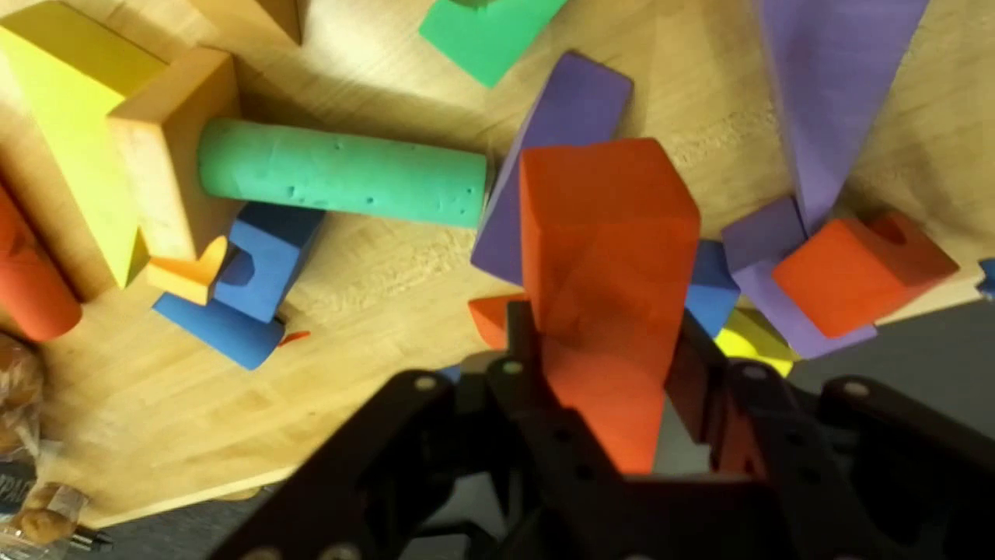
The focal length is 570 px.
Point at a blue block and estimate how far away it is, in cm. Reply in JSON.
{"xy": [274, 228], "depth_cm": 30.3}
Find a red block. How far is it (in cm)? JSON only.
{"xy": [609, 211], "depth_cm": 12.5}
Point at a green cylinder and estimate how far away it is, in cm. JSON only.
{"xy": [270, 164], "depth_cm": 25.7}
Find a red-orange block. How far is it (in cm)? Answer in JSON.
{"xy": [865, 267], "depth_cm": 21.4}
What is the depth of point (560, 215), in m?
0.125
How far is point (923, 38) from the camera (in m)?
0.222
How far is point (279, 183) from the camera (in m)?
0.261
